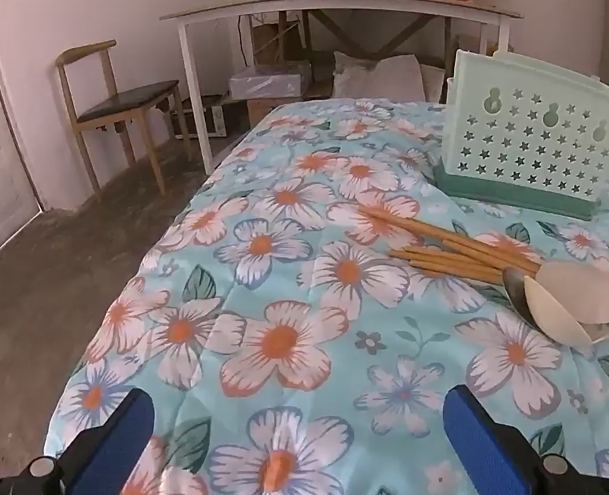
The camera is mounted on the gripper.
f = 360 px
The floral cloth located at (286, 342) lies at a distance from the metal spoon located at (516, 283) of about 5.5 inches.
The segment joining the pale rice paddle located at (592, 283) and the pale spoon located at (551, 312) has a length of 2.5 inches.
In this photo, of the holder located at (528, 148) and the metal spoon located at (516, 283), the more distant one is the holder.
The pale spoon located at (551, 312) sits 6.7 inches from the camera.
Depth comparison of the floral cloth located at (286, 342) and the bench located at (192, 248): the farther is the bench.
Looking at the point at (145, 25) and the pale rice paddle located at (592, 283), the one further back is the point at (145, 25).
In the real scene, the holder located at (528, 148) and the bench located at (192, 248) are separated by 12.0 inches, point to point.
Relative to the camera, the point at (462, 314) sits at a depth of 7.9 inches.
